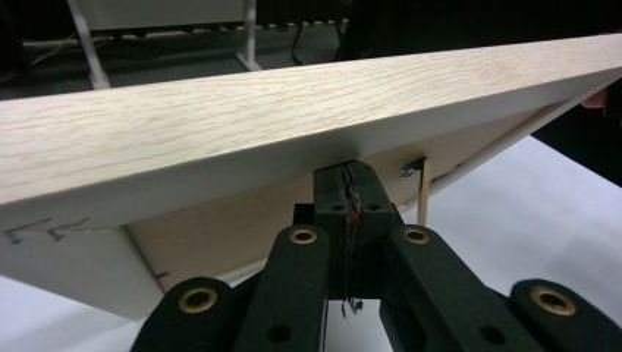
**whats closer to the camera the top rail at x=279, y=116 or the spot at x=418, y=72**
the top rail at x=279, y=116

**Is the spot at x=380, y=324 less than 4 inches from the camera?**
no

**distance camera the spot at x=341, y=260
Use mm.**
roughly 79 millimeters

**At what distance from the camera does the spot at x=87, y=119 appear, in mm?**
roughly 63 millimeters

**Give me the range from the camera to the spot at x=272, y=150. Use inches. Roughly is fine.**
roughly 3 inches

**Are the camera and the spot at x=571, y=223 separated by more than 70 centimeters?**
no

